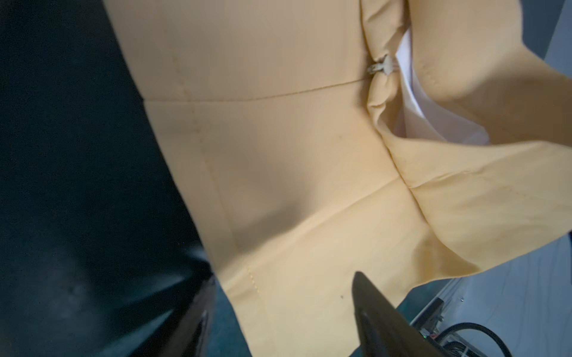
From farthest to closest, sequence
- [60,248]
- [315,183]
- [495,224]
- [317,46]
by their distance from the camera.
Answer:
1. [495,224]
2. [315,183]
3. [317,46]
4. [60,248]

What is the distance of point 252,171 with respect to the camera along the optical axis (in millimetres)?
92

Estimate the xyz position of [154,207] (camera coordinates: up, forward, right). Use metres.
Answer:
(-0.012, 0.076, -0.049)

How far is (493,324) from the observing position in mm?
485

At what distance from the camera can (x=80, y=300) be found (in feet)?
0.23

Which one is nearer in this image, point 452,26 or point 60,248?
point 60,248

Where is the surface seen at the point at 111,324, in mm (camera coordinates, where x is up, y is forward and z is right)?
(-55, 79, -68)

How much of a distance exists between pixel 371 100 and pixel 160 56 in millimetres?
96

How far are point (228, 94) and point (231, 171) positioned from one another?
2.9 cm

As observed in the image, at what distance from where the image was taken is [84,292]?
0.235 feet

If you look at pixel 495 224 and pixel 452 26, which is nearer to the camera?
pixel 452 26

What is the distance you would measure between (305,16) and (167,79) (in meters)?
0.06

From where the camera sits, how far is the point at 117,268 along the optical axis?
0.07m

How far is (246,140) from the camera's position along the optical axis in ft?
0.28

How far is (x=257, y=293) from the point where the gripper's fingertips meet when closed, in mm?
27

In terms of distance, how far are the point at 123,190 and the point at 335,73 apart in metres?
0.10

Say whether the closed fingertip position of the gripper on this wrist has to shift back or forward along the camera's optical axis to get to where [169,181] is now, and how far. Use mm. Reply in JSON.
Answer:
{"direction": "back", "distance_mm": 18}

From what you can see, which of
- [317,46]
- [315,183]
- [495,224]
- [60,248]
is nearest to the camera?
[60,248]

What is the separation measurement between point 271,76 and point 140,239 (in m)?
0.08

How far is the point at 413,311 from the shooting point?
29.3cm

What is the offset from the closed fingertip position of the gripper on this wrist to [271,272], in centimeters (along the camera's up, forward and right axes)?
(-0.1, 2.0, -0.6)

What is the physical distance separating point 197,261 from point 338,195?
83 mm

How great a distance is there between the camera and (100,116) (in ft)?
0.20

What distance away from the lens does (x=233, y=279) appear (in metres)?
0.10

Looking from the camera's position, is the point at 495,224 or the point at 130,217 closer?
the point at 130,217

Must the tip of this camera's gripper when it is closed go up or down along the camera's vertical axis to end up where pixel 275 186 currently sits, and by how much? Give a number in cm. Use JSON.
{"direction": "up", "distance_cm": 4.5}

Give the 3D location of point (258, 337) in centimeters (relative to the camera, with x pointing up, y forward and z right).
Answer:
(-9.4, 12.3, -1.5)
